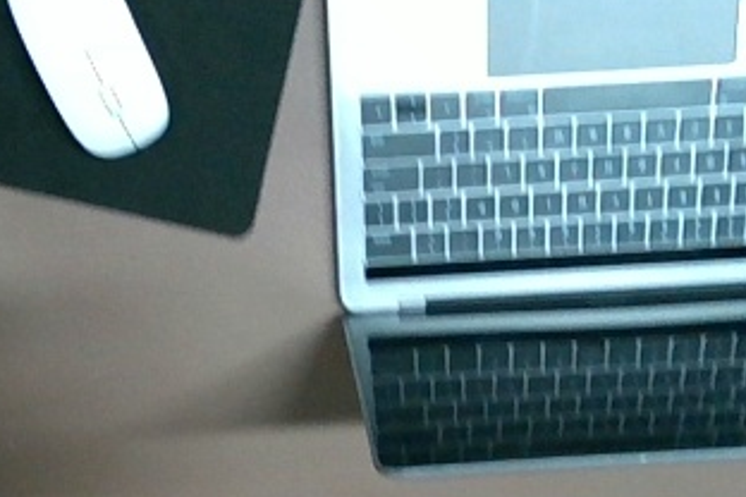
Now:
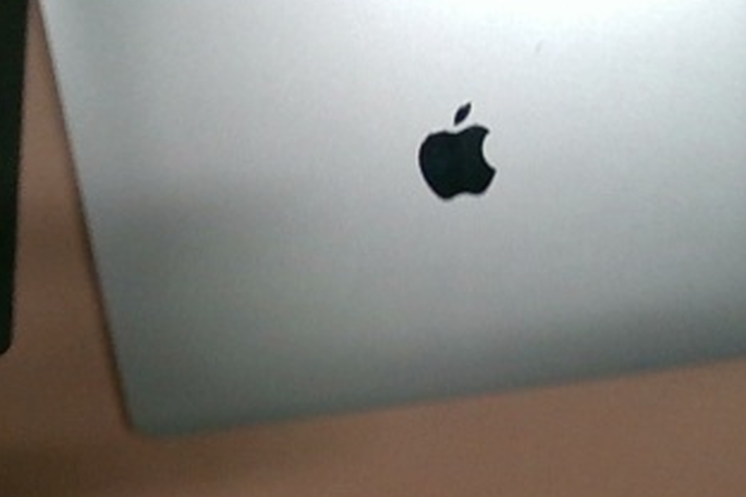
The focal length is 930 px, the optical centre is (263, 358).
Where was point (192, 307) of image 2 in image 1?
[401, 208]
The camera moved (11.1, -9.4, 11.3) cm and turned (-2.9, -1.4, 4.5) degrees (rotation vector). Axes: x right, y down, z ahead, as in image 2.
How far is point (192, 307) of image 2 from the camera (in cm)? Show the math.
Match in image 1: (401, 208)
Lens distortion: small
With the camera's turn undone = (401, 208) rotated by (2.9, 1.4, -4.5) degrees = (412, 147)
Parallax in x = 412 - 192 = 220 px
Pixels from centre = 412 - 263 = 149 px
Depth = (focal length * move right - pixels from centre * move ahead) / parallax = (930 * 11.1 - 149 * 11.3) / 220 = (10323 - 1683.7) / 220 = 8639.3 / 220 = 39.3 cm
